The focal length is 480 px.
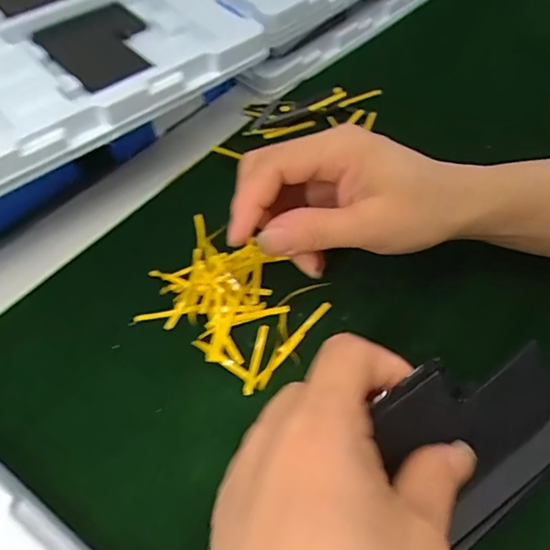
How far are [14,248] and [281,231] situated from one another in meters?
0.19

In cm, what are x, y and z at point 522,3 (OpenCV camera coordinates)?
(24.6, -26.9, 46.8)

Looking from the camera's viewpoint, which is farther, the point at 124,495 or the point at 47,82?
the point at 47,82

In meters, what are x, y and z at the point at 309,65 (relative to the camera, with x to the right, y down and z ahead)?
(0.029, -0.179, 0.408)

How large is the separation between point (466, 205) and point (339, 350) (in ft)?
0.38

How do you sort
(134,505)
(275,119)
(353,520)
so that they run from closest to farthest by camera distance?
(353,520) < (134,505) < (275,119)

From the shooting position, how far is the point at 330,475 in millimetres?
142

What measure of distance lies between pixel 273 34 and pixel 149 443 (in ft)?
0.97

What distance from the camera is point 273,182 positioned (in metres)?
0.22

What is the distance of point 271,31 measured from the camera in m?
0.36

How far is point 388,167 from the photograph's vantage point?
231 mm

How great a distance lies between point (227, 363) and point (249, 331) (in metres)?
0.02

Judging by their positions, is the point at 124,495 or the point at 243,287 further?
the point at 243,287

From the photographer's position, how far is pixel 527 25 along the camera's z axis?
512 millimetres

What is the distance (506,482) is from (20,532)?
0.673 feet

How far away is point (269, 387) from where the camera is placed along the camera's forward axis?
0.25 meters

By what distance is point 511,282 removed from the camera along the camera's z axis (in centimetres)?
27.9

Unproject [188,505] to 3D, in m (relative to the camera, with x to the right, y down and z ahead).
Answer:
(-0.039, 0.104, 0.221)

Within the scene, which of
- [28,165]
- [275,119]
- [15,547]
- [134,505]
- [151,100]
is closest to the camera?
[15,547]

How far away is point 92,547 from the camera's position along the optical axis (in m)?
0.21

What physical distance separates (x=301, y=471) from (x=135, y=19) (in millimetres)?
306

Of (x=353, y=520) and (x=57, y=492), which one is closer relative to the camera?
(x=353, y=520)

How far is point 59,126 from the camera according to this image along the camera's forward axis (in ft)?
0.82
